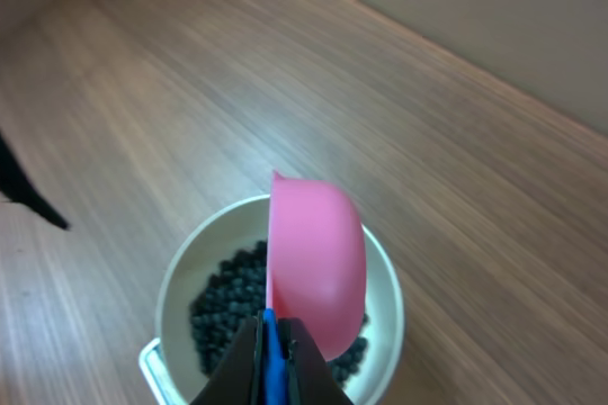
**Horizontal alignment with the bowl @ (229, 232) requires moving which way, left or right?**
left

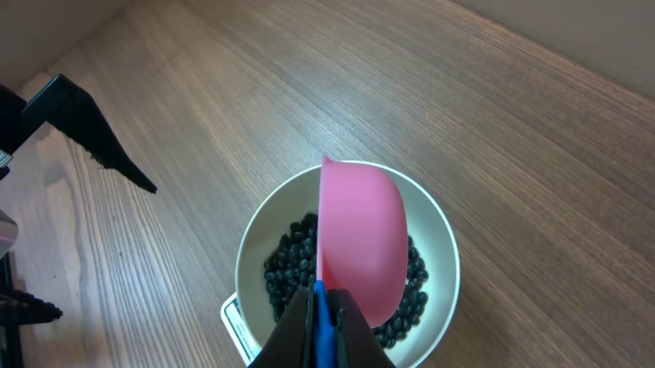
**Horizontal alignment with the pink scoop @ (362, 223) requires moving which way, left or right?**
right

